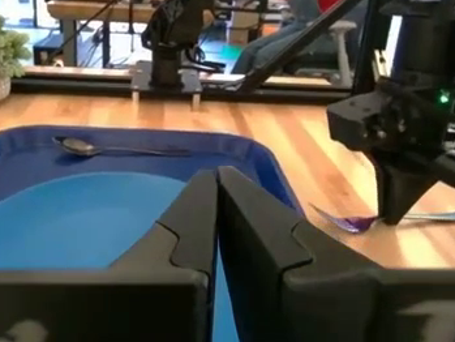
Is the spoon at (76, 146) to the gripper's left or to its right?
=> left
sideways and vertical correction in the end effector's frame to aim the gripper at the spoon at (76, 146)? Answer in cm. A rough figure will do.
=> left 13 centimeters, then down 16 centimeters
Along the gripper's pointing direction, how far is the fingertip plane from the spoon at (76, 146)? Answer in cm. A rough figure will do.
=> 38 centimeters
